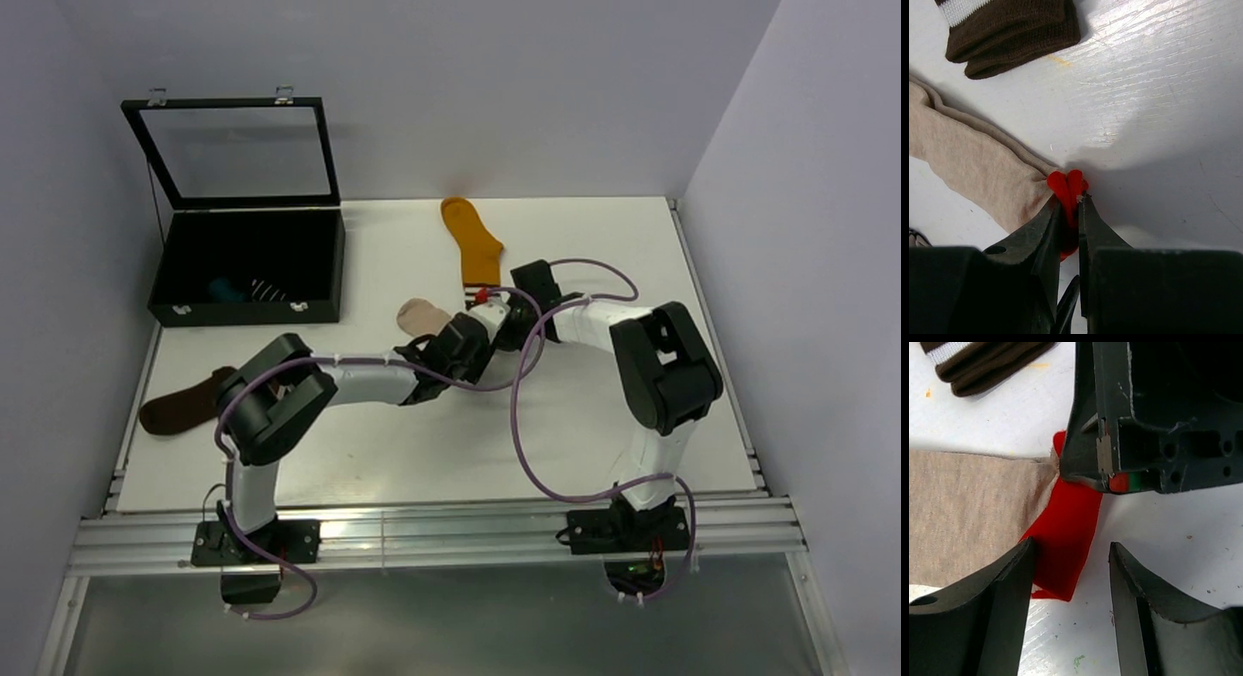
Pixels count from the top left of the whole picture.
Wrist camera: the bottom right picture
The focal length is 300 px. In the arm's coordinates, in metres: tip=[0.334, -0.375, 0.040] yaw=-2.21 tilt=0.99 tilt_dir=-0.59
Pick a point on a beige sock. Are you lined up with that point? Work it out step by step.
Beige sock: at (931, 517)
Spot straight below the gripper: (1073, 547)
Gap right in the image ~ -0.091 m
Gap up in the image ~ 0.016 m
Image right, in the arm's axes = (cos(yaw), sin(yaw)) = (cos(-2.21), sin(-2.21)) = (-0.597, -0.803)
Image up, in the arm's axes = (-sin(yaw), cos(yaw)) = (0.803, -0.597)
Move = gap right * image right + gap up * image up = -0.091 * (-0.597, -0.803) + 0.016 * (0.803, -0.597) = (0.067, 0.064) m
Target = tip + move = (0.334, -0.375) + (0.067, 0.064) = (0.401, -0.311) m
Length of the move = sqrt(0.067**2 + 0.064**2) = 0.093 m
Lined up (within 0.02 m)? 0.093 >= 0.02, so no
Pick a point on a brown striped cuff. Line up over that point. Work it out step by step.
Brown striped cuff: at (985, 351)
Spot straight below the gripper: (1073, 547)
Gap right in the image ~ -0.055 m
Gap up in the image ~ 0.112 m
Image right, in the arm's axes = (cos(yaw), sin(yaw)) = (cos(-2.21), sin(-2.21)) = (-0.597, -0.803)
Image up, in the arm's axes = (-sin(yaw), cos(yaw)) = (0.803, -0.597)
Move = gap right * image right + gap up * image up = -0.055 * (-0.597, -0.803) + 0.112 * (0.803, -0.597) = (0.123, -0.023) m
Target = tip + move = (0.334, -0.375) + (0.123, -0.023) = (0.457, -0.398) m
Length of the move = sqrt(0.123**2 + (-0.023)**2) = 0.125 m
Already lined up (within 0.02 m)? 0.125 >= 0.02, so no
